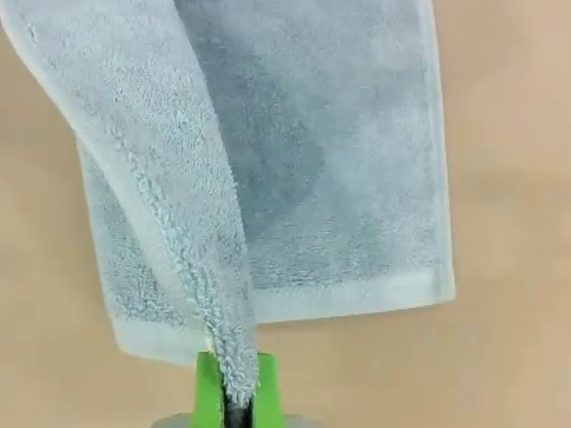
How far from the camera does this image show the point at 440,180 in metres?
0.244

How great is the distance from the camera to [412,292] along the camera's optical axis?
25.4 cm

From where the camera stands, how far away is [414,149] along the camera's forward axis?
0.240 metres

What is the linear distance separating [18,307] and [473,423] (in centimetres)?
27.9

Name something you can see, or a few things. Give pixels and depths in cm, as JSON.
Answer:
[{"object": "towel", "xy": [264, 111], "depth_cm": 23.6}]

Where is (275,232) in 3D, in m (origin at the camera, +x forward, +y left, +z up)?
(0.247, 0.005, -0.009)

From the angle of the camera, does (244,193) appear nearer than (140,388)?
Yes

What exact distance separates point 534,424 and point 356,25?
258 millimetres

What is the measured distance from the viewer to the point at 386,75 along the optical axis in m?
0.234

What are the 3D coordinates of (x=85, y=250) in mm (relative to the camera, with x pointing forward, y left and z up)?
(249, 105, -19)

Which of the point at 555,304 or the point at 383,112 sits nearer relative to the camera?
the point at 383,112

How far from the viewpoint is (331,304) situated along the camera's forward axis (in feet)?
0.835

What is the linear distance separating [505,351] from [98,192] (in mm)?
240

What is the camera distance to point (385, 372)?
0.263 meters

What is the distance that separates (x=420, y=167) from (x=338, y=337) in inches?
3.85

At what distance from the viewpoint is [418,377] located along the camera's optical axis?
0.867 ft

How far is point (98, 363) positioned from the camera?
26.2 centimetres

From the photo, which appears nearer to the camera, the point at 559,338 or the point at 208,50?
the point at 208,50
